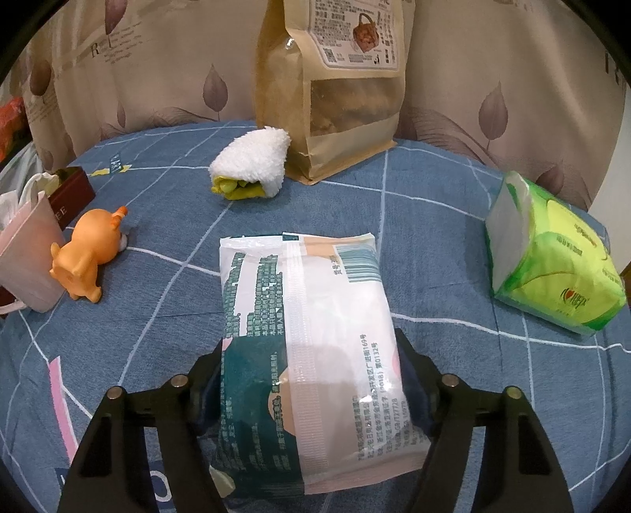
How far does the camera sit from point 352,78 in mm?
165

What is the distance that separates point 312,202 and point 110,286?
0.176m

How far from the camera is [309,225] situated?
17.6cm

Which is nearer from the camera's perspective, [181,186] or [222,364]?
[222,364]

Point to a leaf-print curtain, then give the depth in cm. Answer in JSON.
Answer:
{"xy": [493, 111], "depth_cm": 22.2}

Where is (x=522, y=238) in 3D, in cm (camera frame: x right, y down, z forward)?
(12.5, -1.8, 10.6)

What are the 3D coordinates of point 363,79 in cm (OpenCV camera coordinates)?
(4.6, -17.7, 17.5)

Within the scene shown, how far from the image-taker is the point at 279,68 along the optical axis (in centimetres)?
14.4

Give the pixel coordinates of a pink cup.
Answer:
[24, 257]

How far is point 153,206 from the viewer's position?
0.639 ft

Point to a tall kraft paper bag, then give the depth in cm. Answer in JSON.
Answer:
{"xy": [331, 79], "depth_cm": 15.0}

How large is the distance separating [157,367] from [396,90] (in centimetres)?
33.9

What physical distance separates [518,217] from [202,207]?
9.56 inches

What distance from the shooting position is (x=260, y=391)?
7.7 centimetres

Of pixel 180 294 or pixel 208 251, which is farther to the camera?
pixel 208 251

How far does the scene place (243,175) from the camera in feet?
0.526

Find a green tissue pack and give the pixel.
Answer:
[552, 257]

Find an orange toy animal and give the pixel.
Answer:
(89, 257)

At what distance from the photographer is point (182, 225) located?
0.176 m

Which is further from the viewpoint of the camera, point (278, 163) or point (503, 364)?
point (278, 163)

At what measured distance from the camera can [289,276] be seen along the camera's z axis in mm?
110

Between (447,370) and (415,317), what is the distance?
3.6 centimetres

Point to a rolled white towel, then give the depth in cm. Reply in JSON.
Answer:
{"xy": [251, 168], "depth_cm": 16.1}
